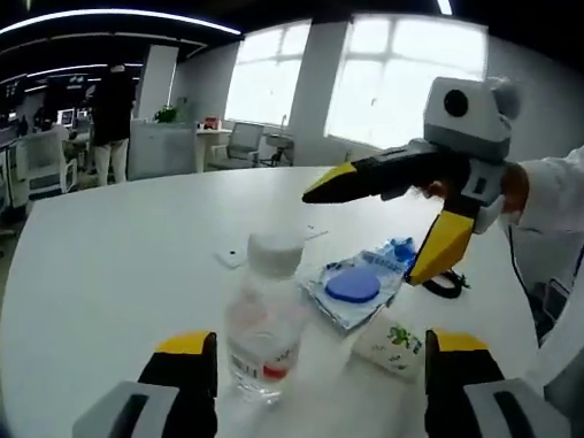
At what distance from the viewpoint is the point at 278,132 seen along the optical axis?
3.374 meters

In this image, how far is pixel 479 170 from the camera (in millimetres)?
135

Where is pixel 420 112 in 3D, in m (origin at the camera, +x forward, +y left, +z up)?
(2.119, -1.315, 1.153)

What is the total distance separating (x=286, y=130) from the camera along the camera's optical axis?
10.812 ft

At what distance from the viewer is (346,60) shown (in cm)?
254.0

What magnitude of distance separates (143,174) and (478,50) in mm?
3176

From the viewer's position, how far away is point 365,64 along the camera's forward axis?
2.400 m

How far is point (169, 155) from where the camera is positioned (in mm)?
1352

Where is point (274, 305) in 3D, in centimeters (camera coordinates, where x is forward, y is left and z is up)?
(13.9, 1.1, -5.1)

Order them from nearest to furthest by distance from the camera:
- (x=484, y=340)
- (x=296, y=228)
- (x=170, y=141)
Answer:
(x=484, y=340) < (x=296, y=228) < (x=170, y=141)

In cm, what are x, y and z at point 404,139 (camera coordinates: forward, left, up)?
(230.3, -117.9, 86.8)

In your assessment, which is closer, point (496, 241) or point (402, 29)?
point (496, 241)

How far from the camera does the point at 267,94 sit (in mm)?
3497

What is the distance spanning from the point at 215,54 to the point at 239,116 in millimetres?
1950

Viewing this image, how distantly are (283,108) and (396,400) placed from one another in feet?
11.964

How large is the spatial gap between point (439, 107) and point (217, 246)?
1.380 ft

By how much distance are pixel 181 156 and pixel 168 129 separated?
0.203m

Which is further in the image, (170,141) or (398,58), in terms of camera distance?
(398,58)

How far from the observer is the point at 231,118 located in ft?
13.599

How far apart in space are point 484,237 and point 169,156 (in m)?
1.749

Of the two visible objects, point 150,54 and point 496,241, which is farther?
point 150,54

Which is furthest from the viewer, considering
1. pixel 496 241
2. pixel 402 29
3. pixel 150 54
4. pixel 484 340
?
pixel 150 54

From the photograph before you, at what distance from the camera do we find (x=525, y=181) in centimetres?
15.4
